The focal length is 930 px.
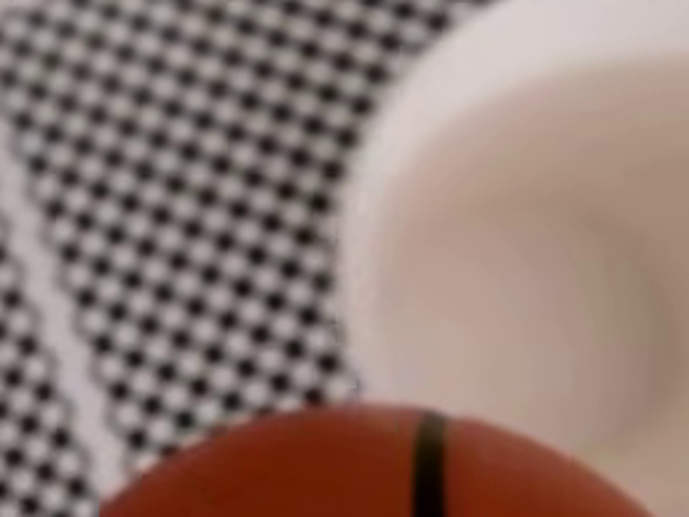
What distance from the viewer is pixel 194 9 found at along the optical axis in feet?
0.817

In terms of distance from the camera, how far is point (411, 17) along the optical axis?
0.249m

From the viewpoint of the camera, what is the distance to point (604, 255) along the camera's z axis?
0.219m

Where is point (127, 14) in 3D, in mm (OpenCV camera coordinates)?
(-58, -66, 249)

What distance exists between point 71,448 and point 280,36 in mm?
120

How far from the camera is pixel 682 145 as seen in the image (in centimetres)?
20.2

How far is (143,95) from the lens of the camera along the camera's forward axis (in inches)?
9.63

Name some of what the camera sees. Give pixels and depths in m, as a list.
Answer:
- cream-white cup (658, 234): 0.215 m

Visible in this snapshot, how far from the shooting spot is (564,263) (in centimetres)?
21.9

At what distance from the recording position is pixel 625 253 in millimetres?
219

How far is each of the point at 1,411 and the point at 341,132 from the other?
11.4cm

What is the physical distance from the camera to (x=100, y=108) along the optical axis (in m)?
0.244

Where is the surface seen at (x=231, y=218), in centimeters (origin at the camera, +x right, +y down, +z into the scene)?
(-2.9, -1.0, 23.9)
